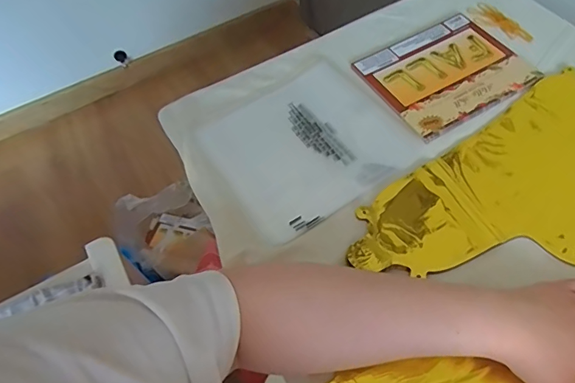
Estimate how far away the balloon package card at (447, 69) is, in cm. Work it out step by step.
Edge pixels: (352, 63), (541, 76)
Actual size: about 25.0 cm
Apparent size = sqrt((541 - 352)^2 + (76 - 63)^2) = 189 px
Focal length: about 450 px
Depth = focal length * actual size / apparent size = 450 * 25.0 / 189 = 59.5 cm
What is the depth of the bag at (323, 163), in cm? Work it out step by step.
Edge pixels: (241, 208), (395, 116)
Actual size: about 21.3 cm
Apparent size = sqrt((395 - 241)^2 + (208 - 116)^2) = 179 px
Depth = focal length * actual size / apparent size = 450 * 21.3 / 179 = 53.5 cm
